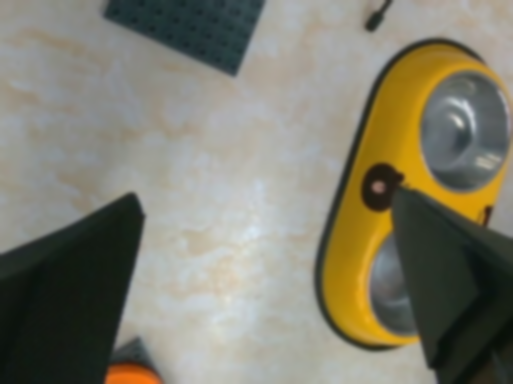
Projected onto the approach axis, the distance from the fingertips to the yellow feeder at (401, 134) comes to 9 in.
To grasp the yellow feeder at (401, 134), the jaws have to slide right.
